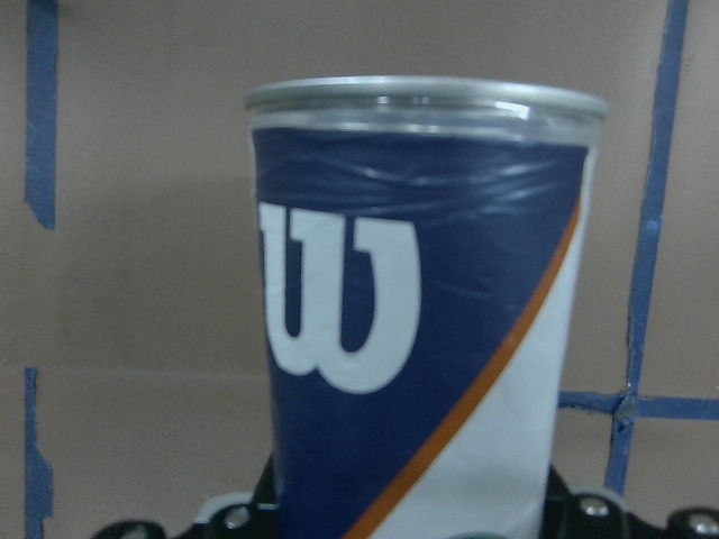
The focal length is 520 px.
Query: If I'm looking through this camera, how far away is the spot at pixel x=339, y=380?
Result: ~97 mm
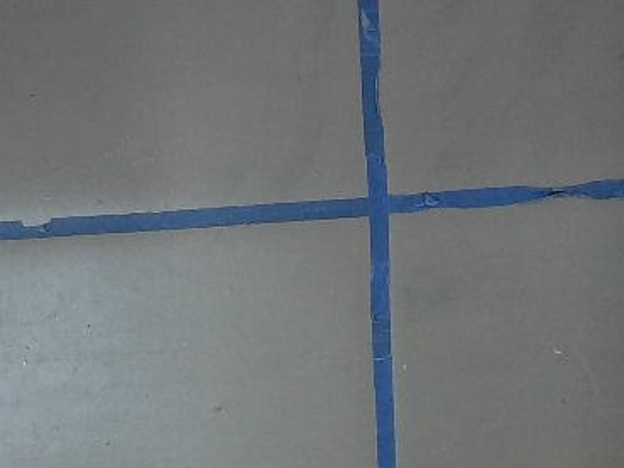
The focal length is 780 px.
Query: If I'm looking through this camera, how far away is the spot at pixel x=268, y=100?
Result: ~403 mm
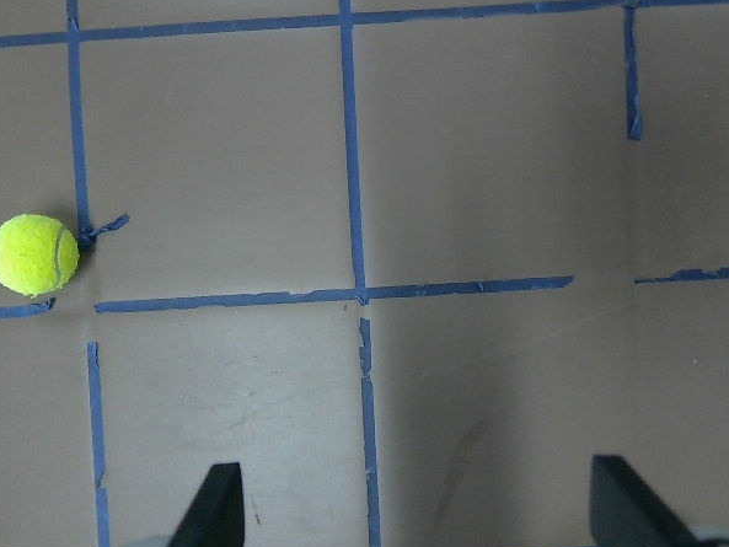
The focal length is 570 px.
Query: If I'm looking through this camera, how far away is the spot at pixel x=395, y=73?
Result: ~490 mm
